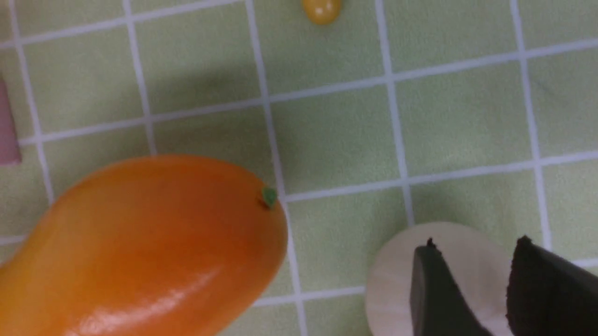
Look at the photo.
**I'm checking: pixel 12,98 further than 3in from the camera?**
Yep

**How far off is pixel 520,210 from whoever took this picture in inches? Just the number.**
6.3

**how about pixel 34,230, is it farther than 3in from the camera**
Yep

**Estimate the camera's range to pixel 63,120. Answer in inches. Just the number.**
7.0

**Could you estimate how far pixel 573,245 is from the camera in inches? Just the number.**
6.3

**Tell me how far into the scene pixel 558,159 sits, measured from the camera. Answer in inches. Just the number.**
6.2

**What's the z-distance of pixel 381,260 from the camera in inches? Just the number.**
6.5

